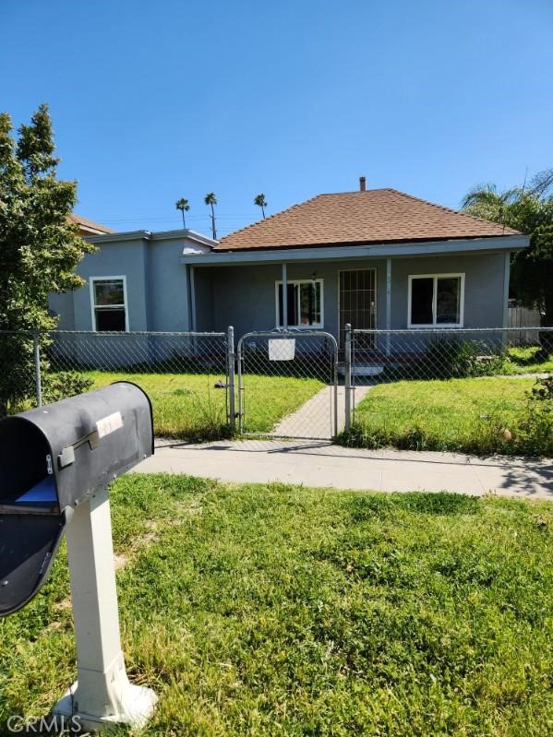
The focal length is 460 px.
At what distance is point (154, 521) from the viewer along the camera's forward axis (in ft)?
12.7

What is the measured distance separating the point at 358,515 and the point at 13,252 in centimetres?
592

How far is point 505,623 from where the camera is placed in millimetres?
2480

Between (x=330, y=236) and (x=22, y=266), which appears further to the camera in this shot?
(x=330, y=236)

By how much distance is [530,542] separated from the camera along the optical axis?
11.0 ft

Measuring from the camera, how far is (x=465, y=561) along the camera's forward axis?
10.1ft

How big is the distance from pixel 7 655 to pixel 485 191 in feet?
97.2

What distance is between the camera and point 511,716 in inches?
76.2

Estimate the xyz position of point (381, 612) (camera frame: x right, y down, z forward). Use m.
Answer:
(0.59, 1.37, 2.57)

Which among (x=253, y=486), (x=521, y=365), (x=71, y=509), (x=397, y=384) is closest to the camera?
(x=71, y=509)

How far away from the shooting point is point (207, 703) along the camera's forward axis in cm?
203

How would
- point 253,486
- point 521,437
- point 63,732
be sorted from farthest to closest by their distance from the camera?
point 521,437 → point 253,486 → point 63,732

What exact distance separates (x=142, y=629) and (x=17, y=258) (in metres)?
5.88

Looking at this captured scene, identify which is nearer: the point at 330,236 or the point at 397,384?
the point at 397,384

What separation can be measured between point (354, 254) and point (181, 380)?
19.2 feet

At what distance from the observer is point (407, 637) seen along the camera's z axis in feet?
7.83

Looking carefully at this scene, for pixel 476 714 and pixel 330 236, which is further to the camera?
pixel 330 236

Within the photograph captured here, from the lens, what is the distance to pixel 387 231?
14328mm

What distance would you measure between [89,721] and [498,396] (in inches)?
328

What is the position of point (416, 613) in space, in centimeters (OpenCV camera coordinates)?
(78, 136, 255)

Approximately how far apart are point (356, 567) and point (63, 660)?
1765 millimetres

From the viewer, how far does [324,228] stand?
15.3m

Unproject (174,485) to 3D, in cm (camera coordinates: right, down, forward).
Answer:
(-103, 118, 462)
